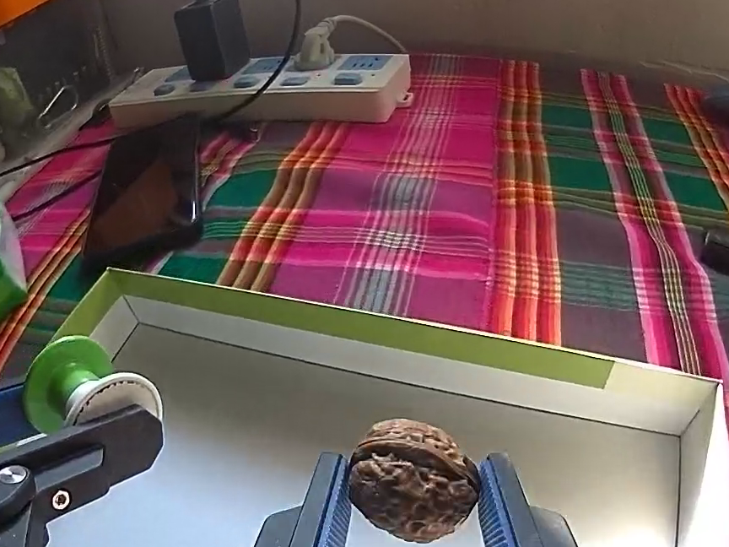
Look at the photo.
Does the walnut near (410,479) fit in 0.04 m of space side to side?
yes
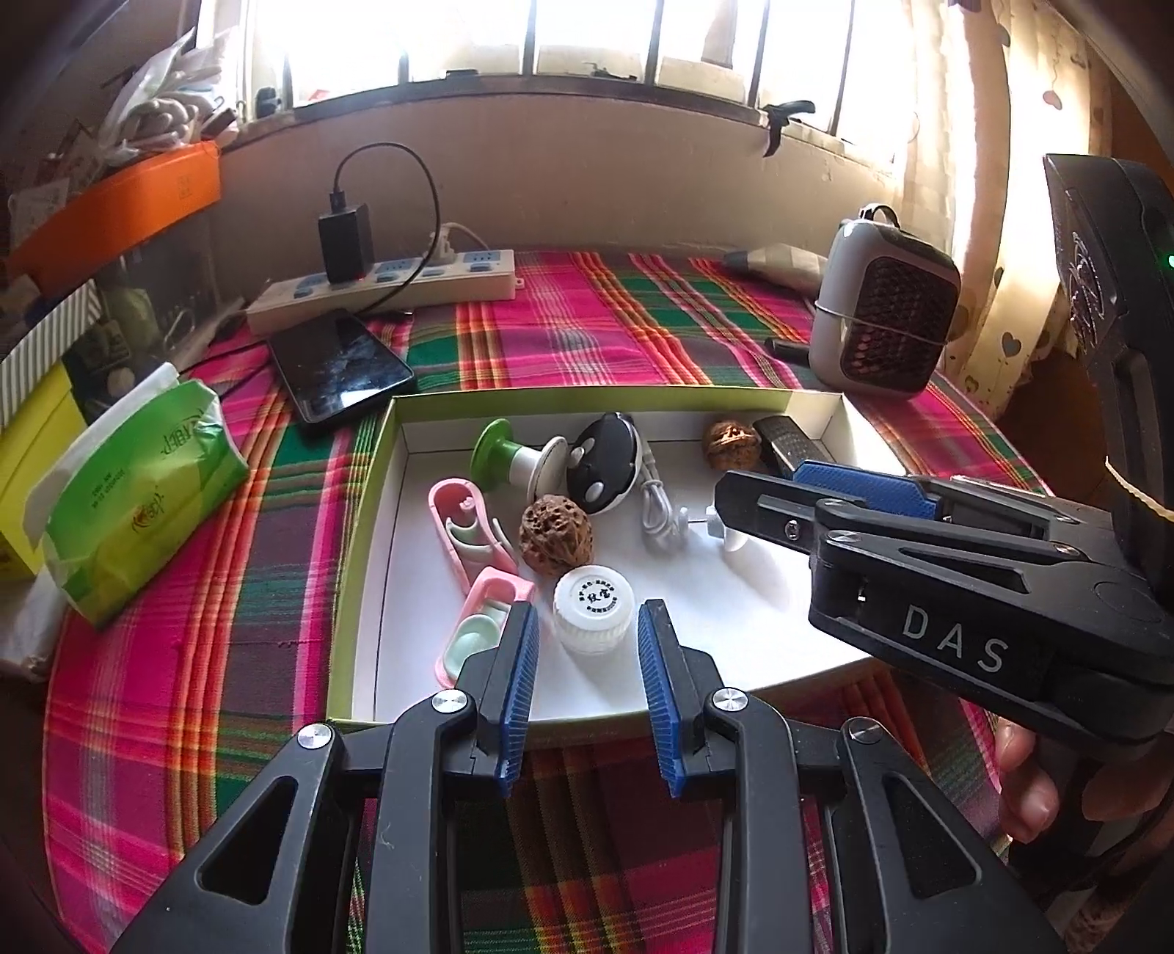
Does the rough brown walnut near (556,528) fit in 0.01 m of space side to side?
no
